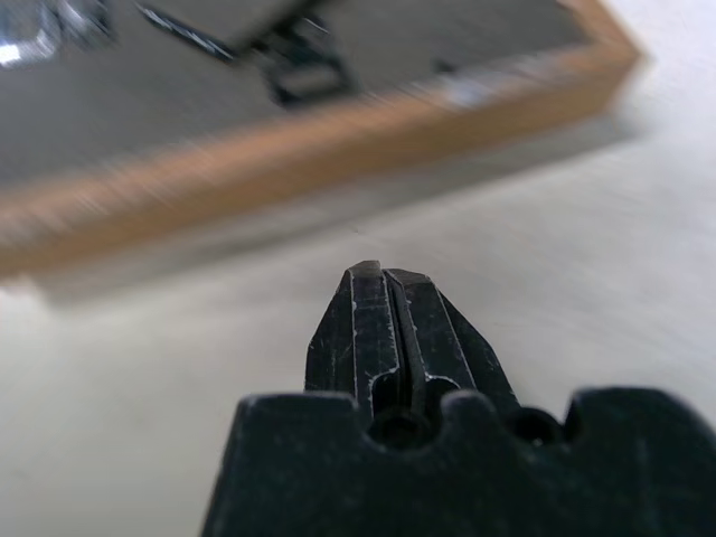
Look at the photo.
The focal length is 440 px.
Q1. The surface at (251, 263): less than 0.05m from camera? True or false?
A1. false

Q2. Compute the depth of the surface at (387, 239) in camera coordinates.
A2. about 0.132m

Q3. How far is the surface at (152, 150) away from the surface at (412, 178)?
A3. about 0.076m

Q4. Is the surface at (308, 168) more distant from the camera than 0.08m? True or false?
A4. true

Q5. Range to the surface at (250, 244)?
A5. about 0.132m

